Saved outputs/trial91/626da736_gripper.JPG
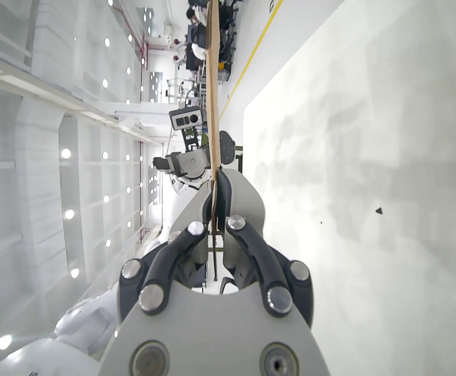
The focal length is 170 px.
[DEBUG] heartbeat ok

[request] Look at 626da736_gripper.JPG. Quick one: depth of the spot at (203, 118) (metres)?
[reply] About 0.359 m.
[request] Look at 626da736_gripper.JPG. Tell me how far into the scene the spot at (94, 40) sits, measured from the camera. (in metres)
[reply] Somewhere near 3.954 m.
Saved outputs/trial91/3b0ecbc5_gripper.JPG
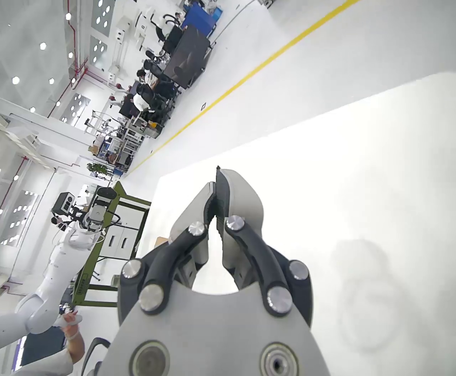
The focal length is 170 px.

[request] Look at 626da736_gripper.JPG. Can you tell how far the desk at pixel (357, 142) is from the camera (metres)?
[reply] 0.212 m, roughly.
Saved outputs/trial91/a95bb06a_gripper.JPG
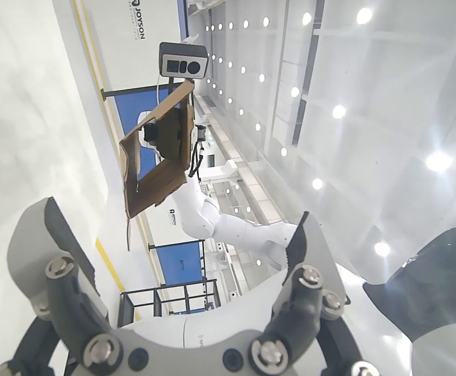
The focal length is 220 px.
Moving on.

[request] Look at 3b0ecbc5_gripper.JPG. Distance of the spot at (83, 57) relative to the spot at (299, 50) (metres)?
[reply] Looks like 6.624 m.
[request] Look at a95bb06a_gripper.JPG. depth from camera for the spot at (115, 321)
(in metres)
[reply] Estimated at 1.968 m.
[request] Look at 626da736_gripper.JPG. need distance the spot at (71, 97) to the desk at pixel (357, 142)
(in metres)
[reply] Close to 4.740 m.
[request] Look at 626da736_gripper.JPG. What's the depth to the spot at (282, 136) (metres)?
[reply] Close to 0.398 m.
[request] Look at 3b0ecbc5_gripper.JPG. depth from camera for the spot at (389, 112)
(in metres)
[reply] It's roughly 0.214 m from the lens.
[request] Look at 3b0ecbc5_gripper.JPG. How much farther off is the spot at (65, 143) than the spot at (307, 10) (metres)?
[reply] Roughly 2.483 m farther from the camera.
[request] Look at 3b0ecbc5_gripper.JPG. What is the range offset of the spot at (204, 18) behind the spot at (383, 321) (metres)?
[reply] 2.767 m.
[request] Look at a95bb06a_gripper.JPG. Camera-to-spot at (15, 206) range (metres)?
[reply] Around 0.248 m.
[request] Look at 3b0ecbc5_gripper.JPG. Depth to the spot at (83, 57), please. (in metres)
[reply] Close to 4.743 m.
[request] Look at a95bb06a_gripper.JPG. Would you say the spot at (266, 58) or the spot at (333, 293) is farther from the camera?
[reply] The spot at (266, 58) is more distant.
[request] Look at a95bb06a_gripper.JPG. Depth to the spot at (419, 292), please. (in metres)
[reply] The depth is 0.493 m.
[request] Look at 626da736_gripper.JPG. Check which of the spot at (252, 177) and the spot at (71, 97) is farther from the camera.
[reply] The spot at (71, 97) is deeper.
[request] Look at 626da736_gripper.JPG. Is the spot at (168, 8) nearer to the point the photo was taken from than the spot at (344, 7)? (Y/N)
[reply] N
